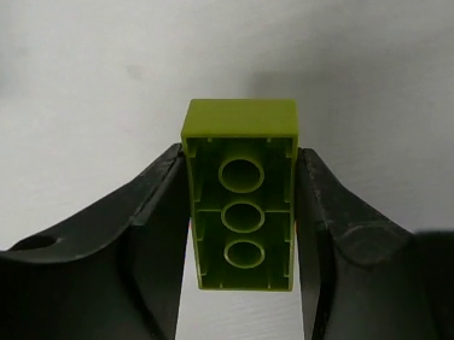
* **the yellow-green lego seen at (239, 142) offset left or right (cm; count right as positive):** -0.1
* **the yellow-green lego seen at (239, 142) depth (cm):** 13.8
